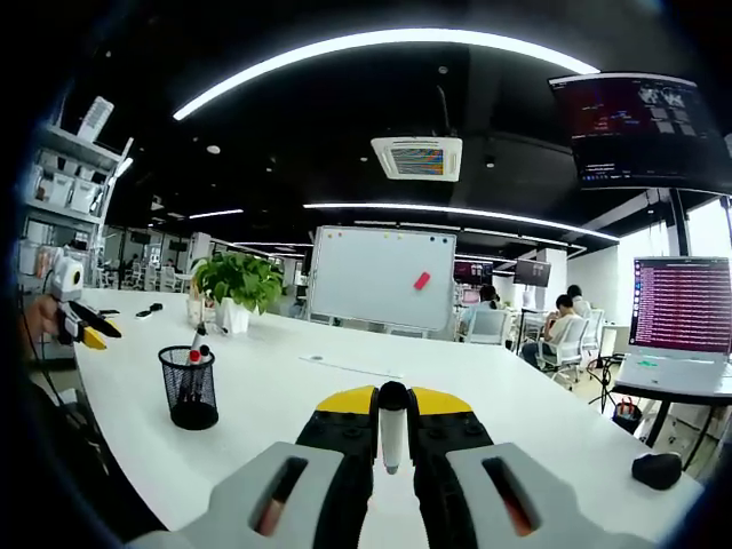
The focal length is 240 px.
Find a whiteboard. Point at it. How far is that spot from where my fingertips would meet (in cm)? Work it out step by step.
Where the fingertips would meet: pixel (404, 377), depth ~ 12.8 cm
Whiteboard: pixel (367, 269), depth ~ 151.4 cm
Forward = object depth - fingertip depth = 151.4 - 12.8 = 138.6 cm
Right of the fingertips ~ -11.3 cm
Down from the fingertips ~ -11.6 cm
Distance = sqrt(forward**2 + right**2 + down**2) = sqrt(138.6**2 + (-11.3)**2 + (-11.6)**2) = 139.5 cm
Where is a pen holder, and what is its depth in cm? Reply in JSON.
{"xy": [189, 382], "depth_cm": 20.4}
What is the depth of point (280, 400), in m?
0.36
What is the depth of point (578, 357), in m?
2.18
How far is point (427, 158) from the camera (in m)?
2.43
